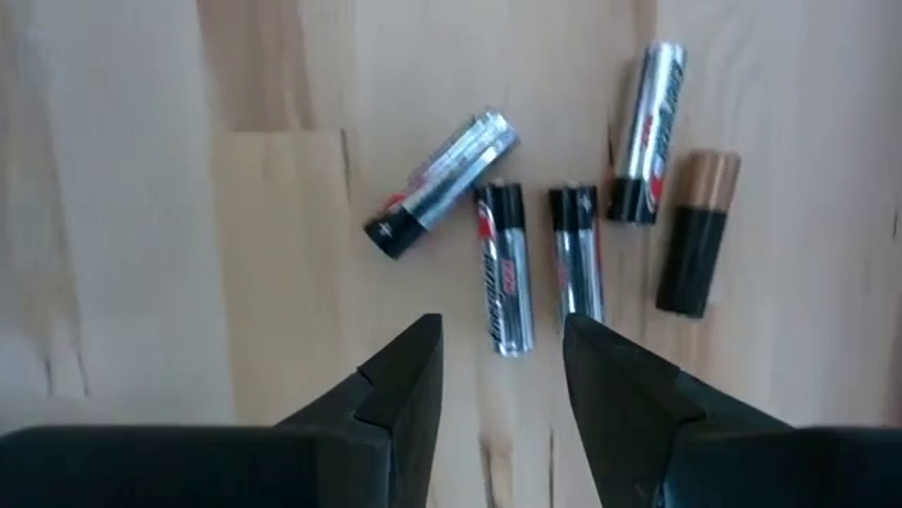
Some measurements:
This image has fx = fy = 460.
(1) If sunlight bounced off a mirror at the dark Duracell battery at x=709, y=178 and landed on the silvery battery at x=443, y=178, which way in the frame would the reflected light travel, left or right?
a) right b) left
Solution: b
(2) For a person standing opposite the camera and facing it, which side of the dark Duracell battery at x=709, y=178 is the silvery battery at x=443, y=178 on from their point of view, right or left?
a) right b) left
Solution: a
